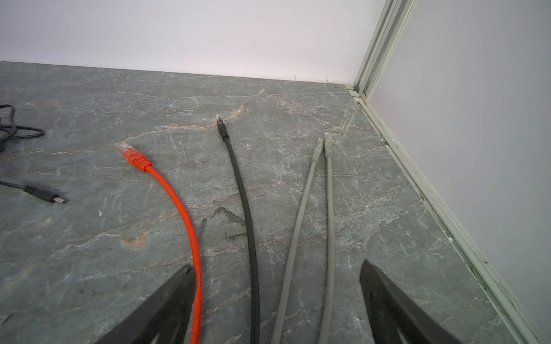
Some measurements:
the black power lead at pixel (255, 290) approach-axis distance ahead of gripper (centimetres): 3
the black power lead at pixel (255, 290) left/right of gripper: left
